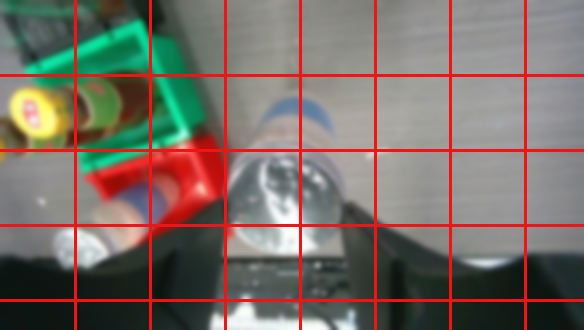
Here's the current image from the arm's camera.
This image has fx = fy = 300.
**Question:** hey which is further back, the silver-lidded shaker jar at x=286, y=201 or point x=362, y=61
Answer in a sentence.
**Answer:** Depth comparison of the silver-lidded shaker jar at x=286, y=201 and point x=362, y=61: the farther is point x=362, y=61.

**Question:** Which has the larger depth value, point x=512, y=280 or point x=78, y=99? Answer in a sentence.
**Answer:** Between point x=512, y=280 and point x=78, y=99, the object deeper in the scene is point x=78, y=99.

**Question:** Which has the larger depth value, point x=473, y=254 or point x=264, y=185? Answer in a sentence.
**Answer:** Comparing point x=473, y=254 with point x=264, y=185, the object at greater depth is point x=473, y=254.

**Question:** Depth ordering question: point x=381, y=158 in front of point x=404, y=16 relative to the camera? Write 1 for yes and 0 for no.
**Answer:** 0

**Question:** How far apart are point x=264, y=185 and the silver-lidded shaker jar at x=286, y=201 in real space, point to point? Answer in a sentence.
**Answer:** Point x=264, y=185 and the silver-lidded shaker jar at x=286, y=201 sit about 12 mm from each other.

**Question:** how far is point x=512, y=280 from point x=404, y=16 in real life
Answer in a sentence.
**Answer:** The vector from point x=404, y=16 to point x=512, y=280 has a length of 345 mm.

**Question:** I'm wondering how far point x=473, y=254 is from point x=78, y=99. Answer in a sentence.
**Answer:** The segment joining point x=78, y=99 and point x=473, y=254 has a length of 477 mm.

